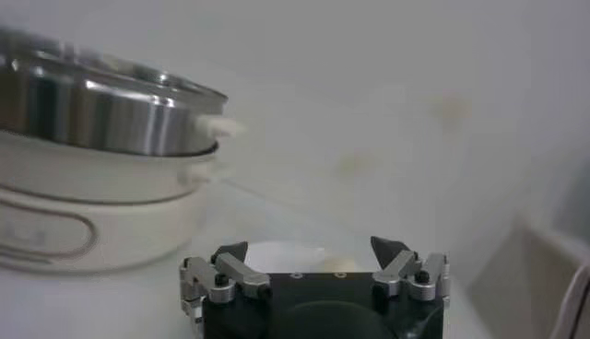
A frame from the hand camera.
When the point at <140, 269> and the point at <305, 70> are compared by distance to the camera, the closer is the point at <140, 269>.
From the viewpoint of this photo, the point at <423, 76> is 630 millimetres away.
The vector from the point at <572, 162> to the point at <261, 42> has a length of 697 millimetres.
The Euclidean distance from the point at <257, 207> to the point at <423, 76> measures 449 millimetres.
